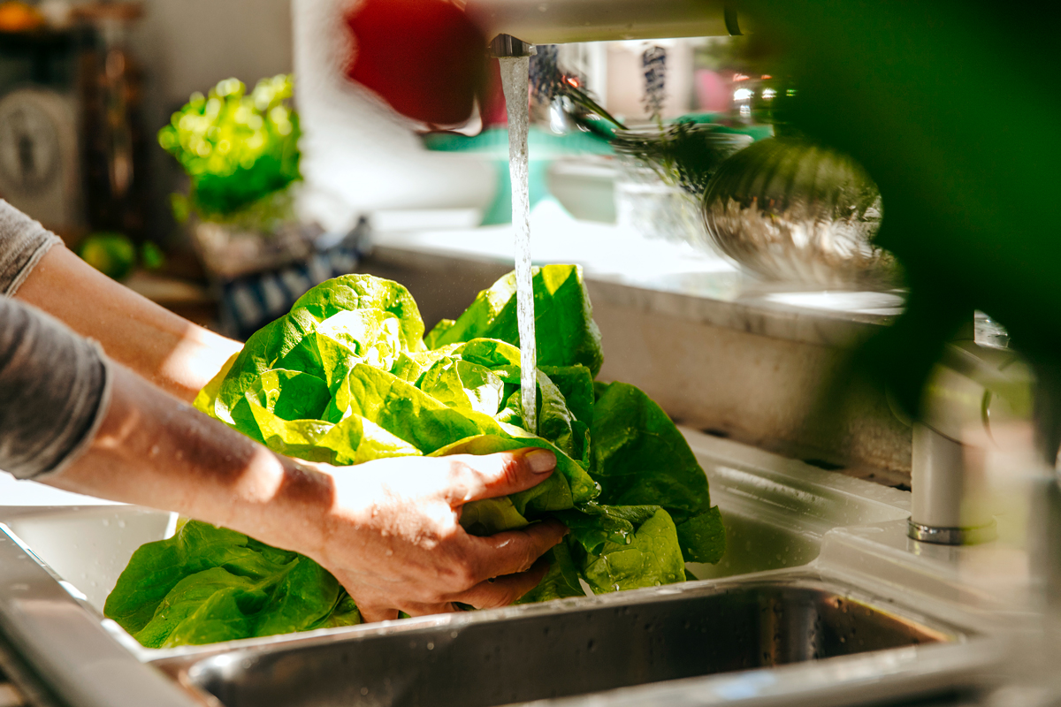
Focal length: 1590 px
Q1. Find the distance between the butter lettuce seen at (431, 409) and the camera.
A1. ~90.6 cm.

